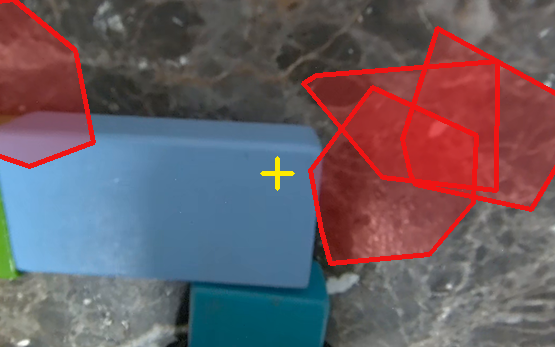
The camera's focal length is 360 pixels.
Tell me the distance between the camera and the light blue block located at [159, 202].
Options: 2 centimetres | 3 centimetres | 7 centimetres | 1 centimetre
7 centimetres
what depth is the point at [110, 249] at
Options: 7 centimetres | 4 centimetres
7 centimetres
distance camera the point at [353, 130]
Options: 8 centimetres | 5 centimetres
8 centimetres
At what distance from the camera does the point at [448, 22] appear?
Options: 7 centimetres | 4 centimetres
7 centimetres
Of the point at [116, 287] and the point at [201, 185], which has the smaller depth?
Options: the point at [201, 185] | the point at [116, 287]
the point at [201, 185]
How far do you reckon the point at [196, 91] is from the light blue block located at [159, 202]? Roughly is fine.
2 centimetres
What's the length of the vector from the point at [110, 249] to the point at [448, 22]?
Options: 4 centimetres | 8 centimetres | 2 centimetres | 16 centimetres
8 centimetres
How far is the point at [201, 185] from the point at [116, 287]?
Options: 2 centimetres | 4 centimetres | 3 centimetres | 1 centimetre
4 centimetres
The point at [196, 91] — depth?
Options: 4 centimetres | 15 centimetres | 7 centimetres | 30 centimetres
7 centimetres
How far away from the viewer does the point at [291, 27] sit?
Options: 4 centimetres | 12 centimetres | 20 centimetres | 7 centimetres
7 centimetres
